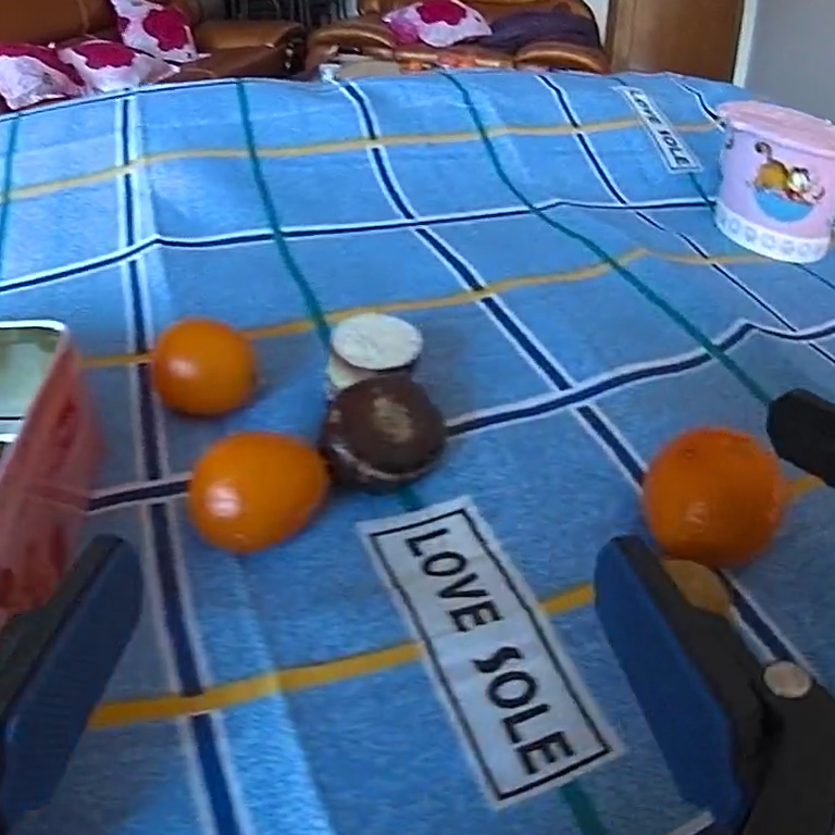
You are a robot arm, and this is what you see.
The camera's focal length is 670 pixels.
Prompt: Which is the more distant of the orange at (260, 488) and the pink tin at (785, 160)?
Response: The pink tin

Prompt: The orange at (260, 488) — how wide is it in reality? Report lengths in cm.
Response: 3.9 cm

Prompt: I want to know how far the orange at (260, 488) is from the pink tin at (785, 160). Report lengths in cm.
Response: 35.6 cm

